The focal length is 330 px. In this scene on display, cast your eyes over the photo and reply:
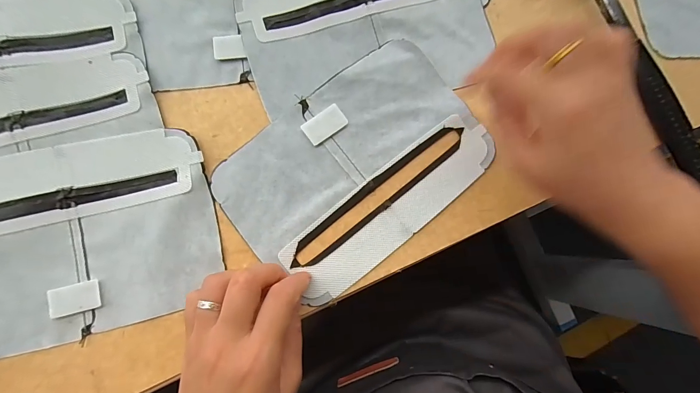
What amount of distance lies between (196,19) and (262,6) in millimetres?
52

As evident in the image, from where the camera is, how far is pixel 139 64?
0.246m

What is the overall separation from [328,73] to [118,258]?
0.201 meters

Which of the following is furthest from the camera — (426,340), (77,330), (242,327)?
(426,340)

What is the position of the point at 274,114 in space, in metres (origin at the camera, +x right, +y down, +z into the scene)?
(-0.057, -0.063, 0.253)

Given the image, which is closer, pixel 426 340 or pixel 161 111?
pixel 161 111

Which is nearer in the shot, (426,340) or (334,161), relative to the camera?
(334,161)

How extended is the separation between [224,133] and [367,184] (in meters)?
0.116

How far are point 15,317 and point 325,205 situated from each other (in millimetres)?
217

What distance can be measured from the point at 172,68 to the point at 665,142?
396 millimetres

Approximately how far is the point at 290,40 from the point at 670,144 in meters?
0.317

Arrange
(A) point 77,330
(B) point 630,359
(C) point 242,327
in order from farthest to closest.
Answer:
(B) point 630,359
(A) point 77,330
(C) point 242,327

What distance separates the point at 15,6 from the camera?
0.802 ft

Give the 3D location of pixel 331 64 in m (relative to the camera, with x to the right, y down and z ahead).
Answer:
(-0.015, -0.104, 0.259)

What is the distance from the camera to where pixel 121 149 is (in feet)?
0.779

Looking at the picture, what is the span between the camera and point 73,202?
9.03 inches

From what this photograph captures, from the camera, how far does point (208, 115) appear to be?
0.252 meters

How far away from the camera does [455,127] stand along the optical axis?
0.865 feet

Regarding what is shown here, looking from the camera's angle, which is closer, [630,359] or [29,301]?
[29,301]

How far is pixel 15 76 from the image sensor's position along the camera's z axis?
235mm

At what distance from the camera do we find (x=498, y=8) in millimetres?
282

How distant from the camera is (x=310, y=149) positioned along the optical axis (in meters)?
0.250

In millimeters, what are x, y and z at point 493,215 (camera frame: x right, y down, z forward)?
(110, 15, 252)
